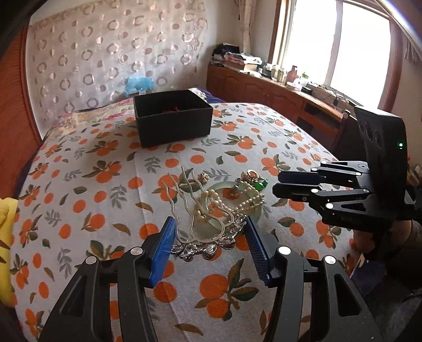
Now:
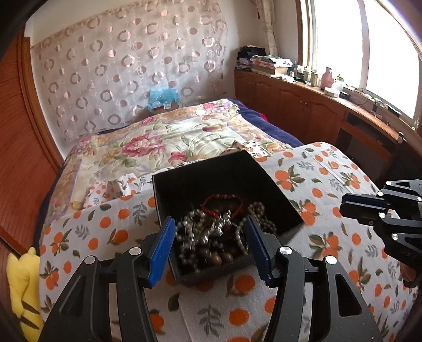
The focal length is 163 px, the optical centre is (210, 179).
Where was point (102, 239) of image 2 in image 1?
[91, 138]
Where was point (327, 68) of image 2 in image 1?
[293, 66]
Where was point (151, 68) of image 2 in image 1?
[132, 57]
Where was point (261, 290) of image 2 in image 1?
[189, 151]
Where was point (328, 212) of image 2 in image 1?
[246, 129]
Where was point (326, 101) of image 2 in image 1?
[287, 93]
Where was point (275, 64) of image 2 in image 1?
[245, 60]
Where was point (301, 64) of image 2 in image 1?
[270, 62]
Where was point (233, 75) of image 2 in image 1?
[206, 69]
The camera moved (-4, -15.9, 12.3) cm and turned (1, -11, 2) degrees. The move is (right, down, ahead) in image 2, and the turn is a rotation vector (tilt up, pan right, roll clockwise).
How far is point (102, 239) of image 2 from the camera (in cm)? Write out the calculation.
Same point in image 1: (91, 138)
Lens distortion: too large to triangulate
Depth ~ 18.4 cm
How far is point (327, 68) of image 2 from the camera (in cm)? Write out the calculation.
Same point in image 1: (293, 66)
Lens distortion: too large to triangulate
Depth ~ 90.5 cm
